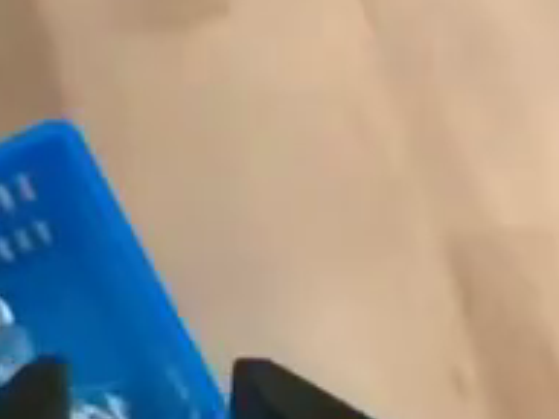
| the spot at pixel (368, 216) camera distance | 0.322 m |
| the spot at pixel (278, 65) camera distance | 0.346 m |
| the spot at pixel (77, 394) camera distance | 0.284 m |
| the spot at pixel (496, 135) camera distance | 0.338 m |
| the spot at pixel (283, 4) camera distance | 0.359 m |
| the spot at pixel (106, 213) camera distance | 0.261 m |
